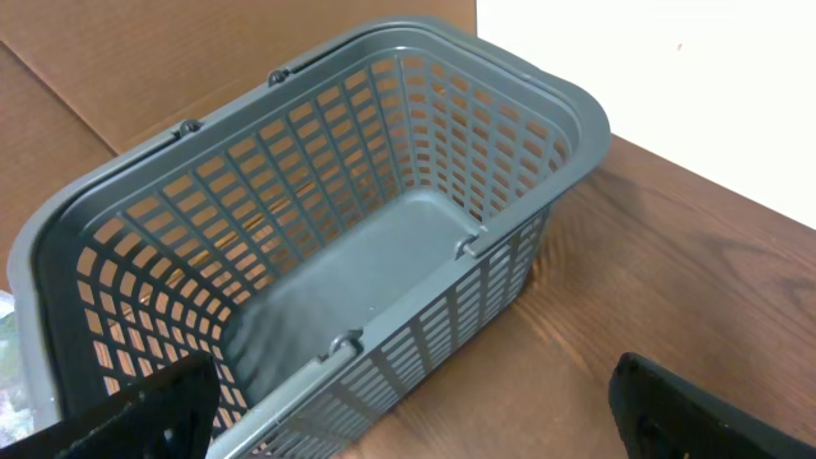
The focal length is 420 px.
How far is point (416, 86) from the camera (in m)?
0.48
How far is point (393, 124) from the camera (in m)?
0.53
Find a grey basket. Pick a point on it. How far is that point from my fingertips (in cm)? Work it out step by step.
Where the fingertips would meet: at (406, 376), depth ≈ 9.5 cm
Grey basket: at (304, 240), depth ≈ 54.8 cm
Forward = object depth − fingertip depth = 54.8 − 9.5 = 45.3 cm
Right of the fingertips ≈ -14.0 cm
Down from the fingertips ≈ -2.0 cm
Total distance = √(forward² + right² + down²) = √(45.3² + (-14.0)² + (-2.0)²) = 47.5 cm
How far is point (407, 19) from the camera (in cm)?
43.4
